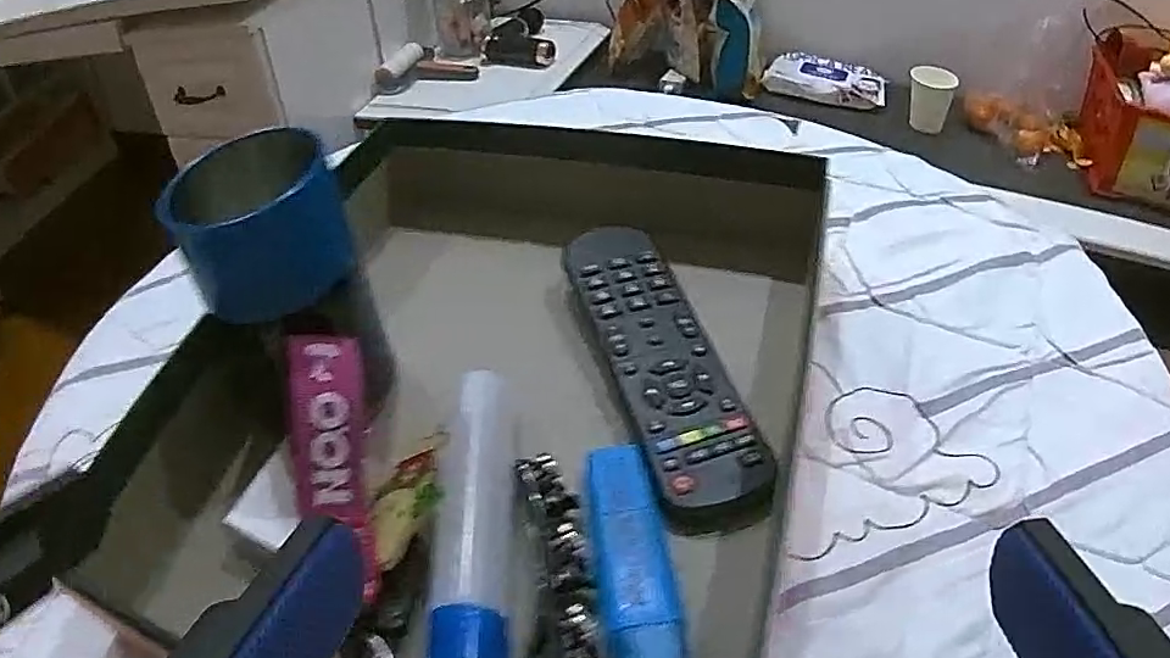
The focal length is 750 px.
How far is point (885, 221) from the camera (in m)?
0.382
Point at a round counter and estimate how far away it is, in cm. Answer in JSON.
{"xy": [993, 330], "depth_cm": 32.0}
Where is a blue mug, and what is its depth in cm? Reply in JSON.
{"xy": [260, 219], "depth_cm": 19.8}
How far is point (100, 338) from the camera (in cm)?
30.9
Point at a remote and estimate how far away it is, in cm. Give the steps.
Pixel: (667, 380)
Endpoints: (616, 400), (719, 357)
Size in pixels = √((719 − 616)² + (400 − 357)²) = 112 px
Physical size ≈ 4.1 cm
Distance = focal length × physical size / size in pixels = 750 × 4.1 / 112 = 27.5 cm
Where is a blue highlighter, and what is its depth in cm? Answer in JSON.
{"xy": [636, 589], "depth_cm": 20.7}
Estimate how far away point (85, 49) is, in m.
0.872
